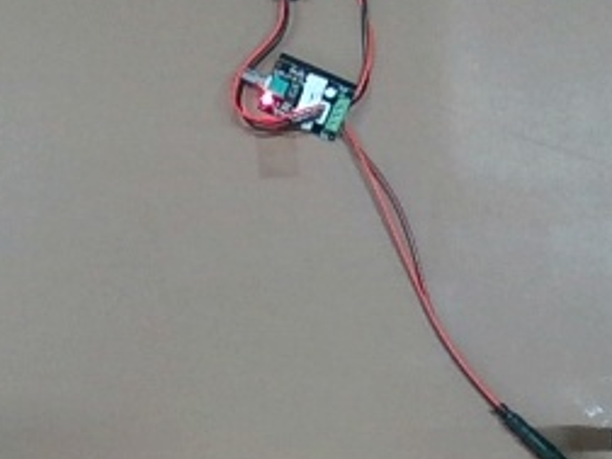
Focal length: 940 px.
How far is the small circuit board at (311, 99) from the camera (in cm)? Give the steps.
True size: about 4.9 cm
Edges: (268, 81), (346, 114)
Size in pixels = sqrt((346 - 268)^2 + (114 - 81)^2) = 85 px
Distance = focal length * true size / size in pixels = 940 * 4.9 / 85 = 54.2 cm
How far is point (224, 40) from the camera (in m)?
0.551
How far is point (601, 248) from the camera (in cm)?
56.1
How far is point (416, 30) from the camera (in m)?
0.550
